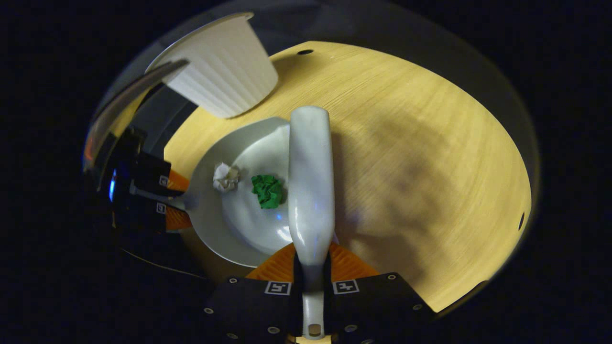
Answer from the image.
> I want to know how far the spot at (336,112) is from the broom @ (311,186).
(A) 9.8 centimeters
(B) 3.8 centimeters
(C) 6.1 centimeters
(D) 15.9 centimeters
(D)
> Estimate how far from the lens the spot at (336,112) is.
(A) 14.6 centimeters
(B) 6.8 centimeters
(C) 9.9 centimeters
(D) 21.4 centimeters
(D)
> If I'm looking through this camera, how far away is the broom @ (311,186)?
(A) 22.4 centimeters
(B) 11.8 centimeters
(B)
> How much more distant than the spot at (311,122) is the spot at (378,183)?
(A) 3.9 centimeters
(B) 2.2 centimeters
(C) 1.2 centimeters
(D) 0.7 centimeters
(A)
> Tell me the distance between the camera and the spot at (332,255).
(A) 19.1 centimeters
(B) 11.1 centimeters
(B)
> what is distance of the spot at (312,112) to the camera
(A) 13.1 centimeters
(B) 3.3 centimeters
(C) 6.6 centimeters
(A)
